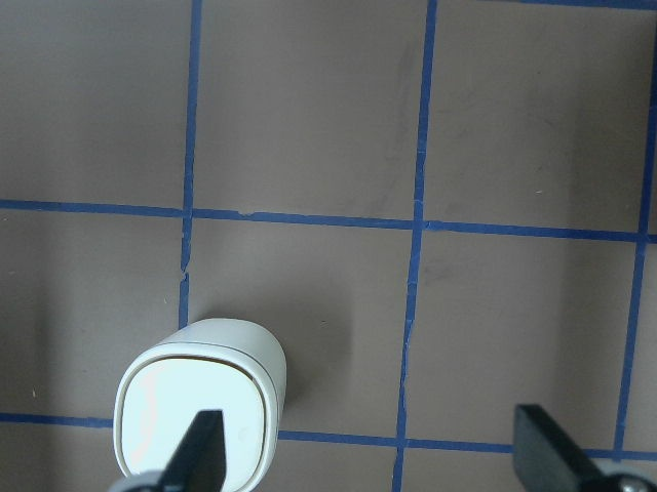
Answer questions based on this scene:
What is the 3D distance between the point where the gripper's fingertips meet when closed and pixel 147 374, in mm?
273

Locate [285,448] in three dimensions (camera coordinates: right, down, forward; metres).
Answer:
(-0.053, 0.225, 0.518)

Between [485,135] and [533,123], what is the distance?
0.051 m

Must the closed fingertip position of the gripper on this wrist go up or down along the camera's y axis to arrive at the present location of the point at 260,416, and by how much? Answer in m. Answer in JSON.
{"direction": "down", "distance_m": 0.078}

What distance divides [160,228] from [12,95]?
205 millimetres

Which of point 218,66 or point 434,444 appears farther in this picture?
point 434,444

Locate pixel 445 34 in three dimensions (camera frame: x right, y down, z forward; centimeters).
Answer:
(11.2, -21.1, 48.0)

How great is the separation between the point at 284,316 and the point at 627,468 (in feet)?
1.335

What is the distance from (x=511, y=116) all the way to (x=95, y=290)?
47.4 cm

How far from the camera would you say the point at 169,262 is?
1.654ft

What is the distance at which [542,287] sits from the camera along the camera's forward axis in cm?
50.0

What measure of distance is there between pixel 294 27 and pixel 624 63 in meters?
0.338

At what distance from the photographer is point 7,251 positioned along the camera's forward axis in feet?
1.660

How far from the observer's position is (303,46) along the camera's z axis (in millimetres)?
483

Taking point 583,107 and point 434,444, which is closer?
point 583,107

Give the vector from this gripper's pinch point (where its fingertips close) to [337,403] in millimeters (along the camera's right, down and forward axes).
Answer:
(-8, 114, 354)

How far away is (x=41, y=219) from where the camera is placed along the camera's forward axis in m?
0.502

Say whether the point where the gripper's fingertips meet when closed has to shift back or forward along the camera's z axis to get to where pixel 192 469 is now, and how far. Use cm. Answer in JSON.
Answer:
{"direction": "back", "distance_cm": 4.8}

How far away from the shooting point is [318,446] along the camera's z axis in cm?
51.8

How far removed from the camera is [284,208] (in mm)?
498

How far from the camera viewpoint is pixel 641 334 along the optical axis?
502 mm

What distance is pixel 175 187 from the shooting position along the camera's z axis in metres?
0.497

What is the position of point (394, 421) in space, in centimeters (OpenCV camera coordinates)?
(6.5, 19.4, 51.4)

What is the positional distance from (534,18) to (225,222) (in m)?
0.378
